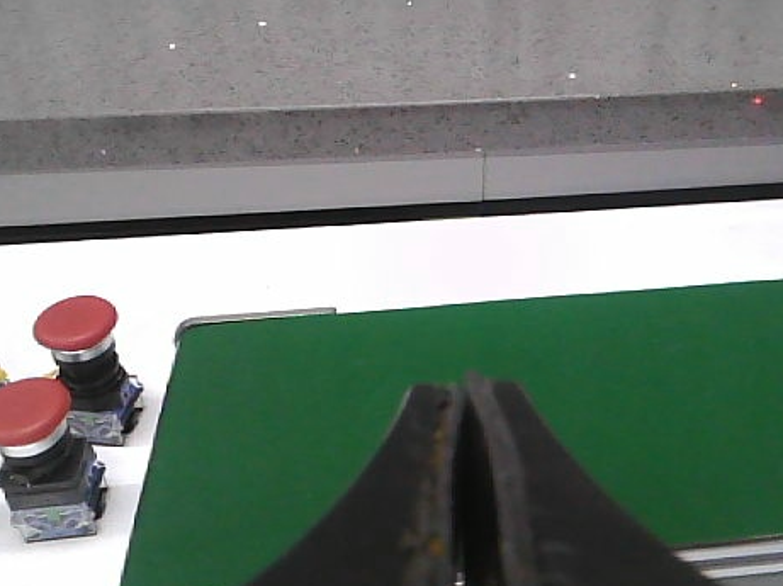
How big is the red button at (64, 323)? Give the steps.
Physical size ≈ 3.6 cm
Endpoints: (36, 323), (114, 323)
Apparent size = 114 − 36 = 78 px
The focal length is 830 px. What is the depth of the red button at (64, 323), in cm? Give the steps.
Depth = focal length × physical size ÷ apparent size = 830 × 3.6 ÷ 78 = 38.3 cm
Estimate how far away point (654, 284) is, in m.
0.55
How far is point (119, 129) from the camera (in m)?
0.55
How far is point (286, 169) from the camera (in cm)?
58.7
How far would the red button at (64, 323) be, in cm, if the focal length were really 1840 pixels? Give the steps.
Depth = focal length × physical size ÷ apparent size = 1840 × 3.6 ÷ 78 = 84.9 cm
